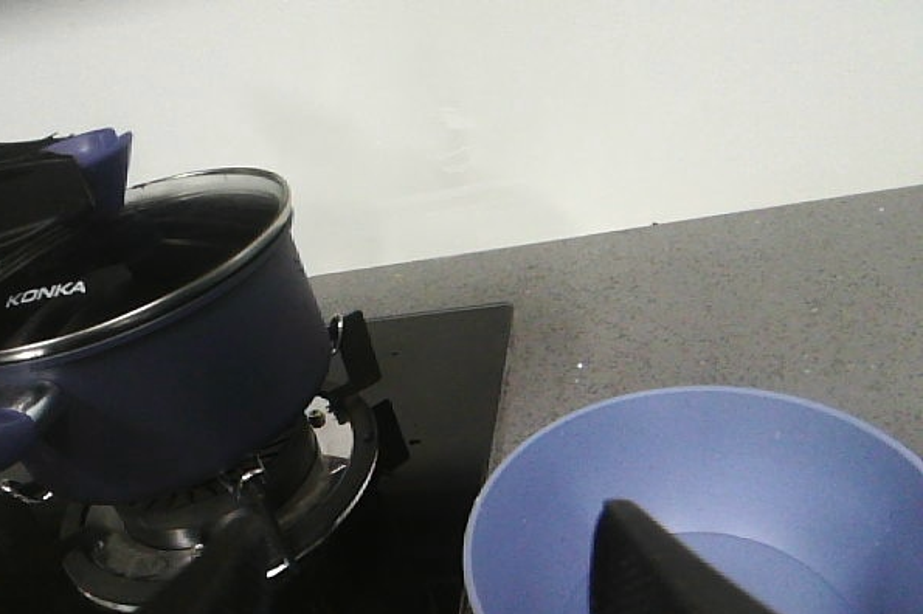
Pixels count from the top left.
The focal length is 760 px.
If only the lid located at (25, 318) can be moved, which way, left or right, should it go in the camera image to line up with the gripper?
=> right
After a horizontal flip (left swapped with right), which half of the image would the lid be in, right or left?
=> right
